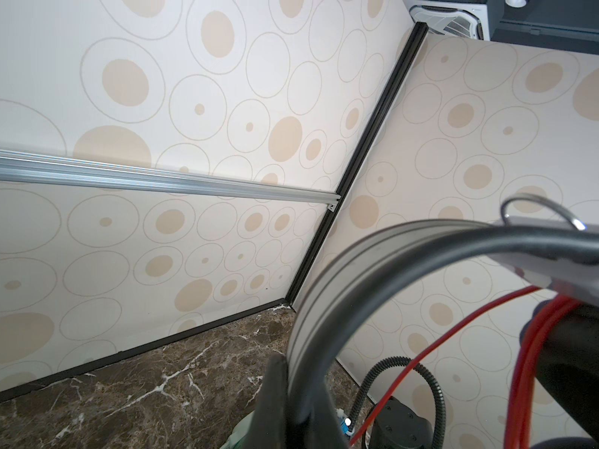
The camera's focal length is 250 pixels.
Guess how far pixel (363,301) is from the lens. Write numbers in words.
Six centimetres
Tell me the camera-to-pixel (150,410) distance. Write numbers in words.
Fifty-one centimetres
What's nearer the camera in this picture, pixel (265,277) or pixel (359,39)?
Pixel (359,39)
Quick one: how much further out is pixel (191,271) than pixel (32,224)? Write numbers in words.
Twenty-six centimetres
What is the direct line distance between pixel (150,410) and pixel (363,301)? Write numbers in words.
Sixty-four centimetres
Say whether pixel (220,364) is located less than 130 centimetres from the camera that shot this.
Yes
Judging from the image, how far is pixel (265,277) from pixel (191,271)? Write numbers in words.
Thirty centimetres
